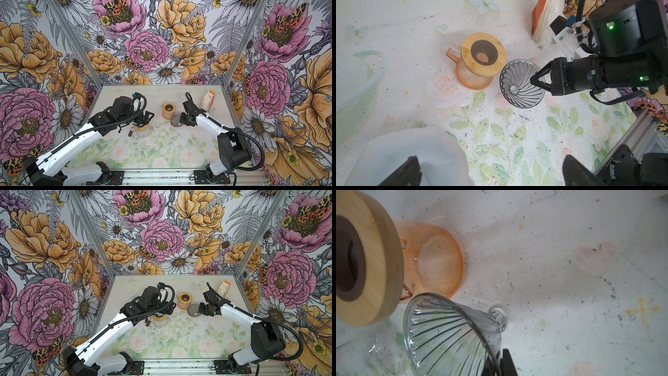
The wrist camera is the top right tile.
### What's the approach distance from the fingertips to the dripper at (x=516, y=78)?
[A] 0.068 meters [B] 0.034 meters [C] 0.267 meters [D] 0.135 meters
[C] 0.267 meters

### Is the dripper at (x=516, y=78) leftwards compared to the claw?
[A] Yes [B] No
[B] No

